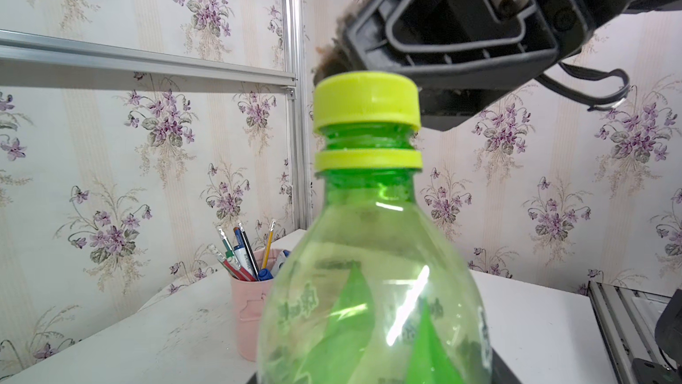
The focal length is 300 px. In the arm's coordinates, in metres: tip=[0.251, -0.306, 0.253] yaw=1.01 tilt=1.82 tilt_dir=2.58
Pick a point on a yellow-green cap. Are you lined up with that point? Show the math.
Yellow-green cap: pixel (365, 102)
Where the gripper would land if lowered straight down: (384, 359)
Offset right in the picture ≈ -0.006 m
Offset up in the picture ≈ -0.007 m (measured in the arm's xy plane; from this camera angle, the point appears above the landing spot)
Picture right, in the arm's axes = (cos(yaw), sin(yaw)) = (cos(1.01), sin(1.01)) = (0.532, 0.847)
Picture up, in the arm's axes = (-sin(yaw), cos(yaw)) = (-0.847, 0.532)
Move = offset right · picture right + offset up · picture up = -0.006 · (0.532, 0.847) + (-0.007) · (-0.847, 0.532) = (0.003, -0.009) m
New position = tip + move = (0.251, -0.306) + (0.003, -0.009) = (0.254, -0.315) m
Distance to move = √(0.003² + (-0.009)²) = 0.009 m
Lined up (within 0.02 m)? 0.009 < 0.02, so yes
